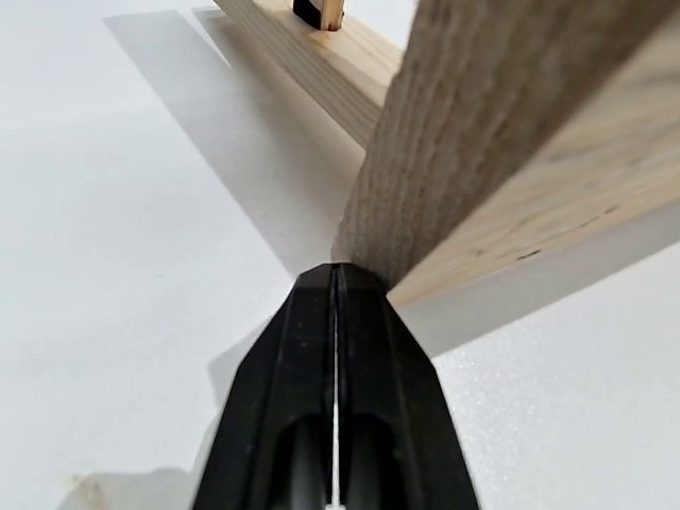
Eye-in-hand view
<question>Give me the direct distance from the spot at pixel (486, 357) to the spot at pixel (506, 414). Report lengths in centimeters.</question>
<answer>1.9 cm</answer>
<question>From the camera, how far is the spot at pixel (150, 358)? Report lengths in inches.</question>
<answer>4.1 in</answer>
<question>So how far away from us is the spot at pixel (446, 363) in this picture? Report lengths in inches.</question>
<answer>4.4 in</answer>
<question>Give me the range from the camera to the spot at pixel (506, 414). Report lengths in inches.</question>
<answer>4.2 in</answer>
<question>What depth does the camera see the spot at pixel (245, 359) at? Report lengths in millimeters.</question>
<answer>63 mm</answer>
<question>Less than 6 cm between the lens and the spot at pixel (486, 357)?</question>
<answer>no</answer>
